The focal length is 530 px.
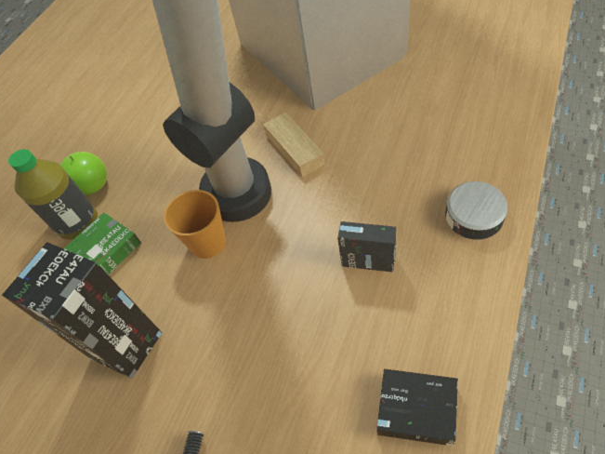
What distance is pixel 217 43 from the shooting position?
567 mm

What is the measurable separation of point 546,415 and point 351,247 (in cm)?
112.8

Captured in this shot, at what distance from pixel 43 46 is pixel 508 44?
0.916m

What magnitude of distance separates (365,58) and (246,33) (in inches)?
9.21

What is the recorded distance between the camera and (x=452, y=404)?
59.7 cm

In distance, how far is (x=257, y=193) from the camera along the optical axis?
2.603ft

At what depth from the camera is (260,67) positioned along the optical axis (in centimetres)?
100.1

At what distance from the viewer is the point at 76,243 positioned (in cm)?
79.6

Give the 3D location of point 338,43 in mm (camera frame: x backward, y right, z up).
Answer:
(-847, 59, 294)

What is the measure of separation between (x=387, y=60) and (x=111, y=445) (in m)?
0.740

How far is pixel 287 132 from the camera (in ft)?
2.837

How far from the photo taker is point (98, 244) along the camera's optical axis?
2.592ft

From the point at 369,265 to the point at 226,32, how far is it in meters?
0.610

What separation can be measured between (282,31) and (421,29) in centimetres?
31.6

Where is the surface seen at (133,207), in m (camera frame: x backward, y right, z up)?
(-0.854, -0.264, 0.030)

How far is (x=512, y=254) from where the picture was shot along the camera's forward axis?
72.1 centimetres

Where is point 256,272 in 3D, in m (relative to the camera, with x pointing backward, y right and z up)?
(-0.761, -0.065, -0.064)

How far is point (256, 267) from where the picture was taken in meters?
0.765

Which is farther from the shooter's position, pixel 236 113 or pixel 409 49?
pixel 409 49
